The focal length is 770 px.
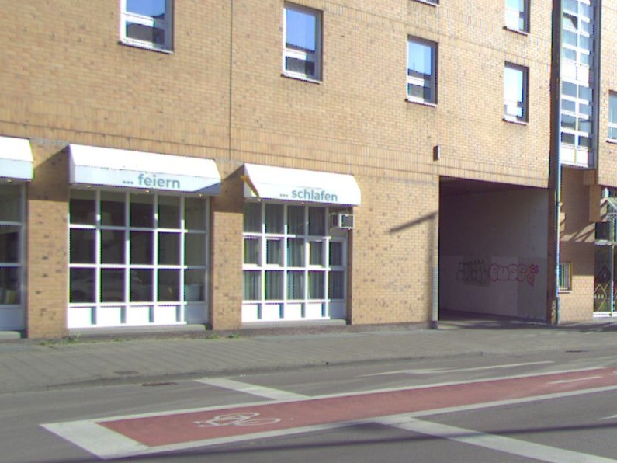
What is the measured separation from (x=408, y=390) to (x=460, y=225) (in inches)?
726

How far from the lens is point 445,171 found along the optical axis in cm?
2206

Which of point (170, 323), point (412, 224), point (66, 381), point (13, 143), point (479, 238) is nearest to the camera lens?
point (66, 381)

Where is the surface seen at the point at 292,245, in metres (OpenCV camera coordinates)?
(-0.35, 0.36, 19.88)

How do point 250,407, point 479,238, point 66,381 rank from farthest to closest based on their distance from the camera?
1. point 479,238
2. point 66,381
3. point 250,407

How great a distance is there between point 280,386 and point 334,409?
7.91ft

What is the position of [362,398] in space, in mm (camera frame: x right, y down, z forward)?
(724, 2099, 10004)

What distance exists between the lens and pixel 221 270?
1841 cm

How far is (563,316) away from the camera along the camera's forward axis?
2562 cm

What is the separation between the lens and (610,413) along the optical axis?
8358 millimetres

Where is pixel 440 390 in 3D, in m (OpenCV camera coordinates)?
(1.86, 2.14, 10.59)

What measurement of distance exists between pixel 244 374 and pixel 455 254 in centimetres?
1712

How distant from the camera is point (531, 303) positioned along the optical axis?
25.2 m

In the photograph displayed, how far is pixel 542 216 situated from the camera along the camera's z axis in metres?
24.9

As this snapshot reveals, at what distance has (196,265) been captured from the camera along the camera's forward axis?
18.4m

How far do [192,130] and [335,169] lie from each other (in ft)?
12.6

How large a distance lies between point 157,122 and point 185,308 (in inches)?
158

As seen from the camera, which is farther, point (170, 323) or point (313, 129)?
point (313, 129)

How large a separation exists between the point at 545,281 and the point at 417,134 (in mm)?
7083

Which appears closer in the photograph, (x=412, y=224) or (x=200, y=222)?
(x=200, y=222)

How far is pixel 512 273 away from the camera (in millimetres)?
25979

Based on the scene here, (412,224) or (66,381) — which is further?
(412,224)

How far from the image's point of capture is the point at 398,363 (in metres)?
14.4
